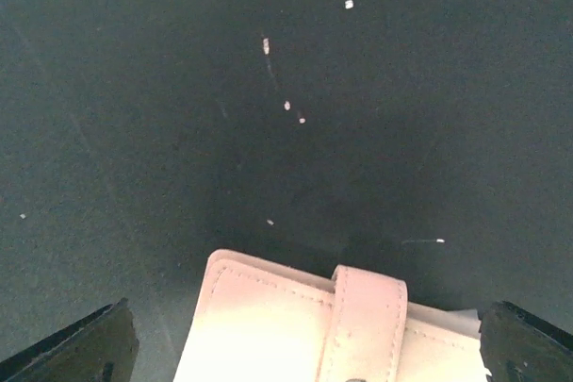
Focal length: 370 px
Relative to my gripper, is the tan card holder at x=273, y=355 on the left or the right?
left
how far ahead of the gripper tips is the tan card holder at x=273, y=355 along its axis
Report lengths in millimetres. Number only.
7
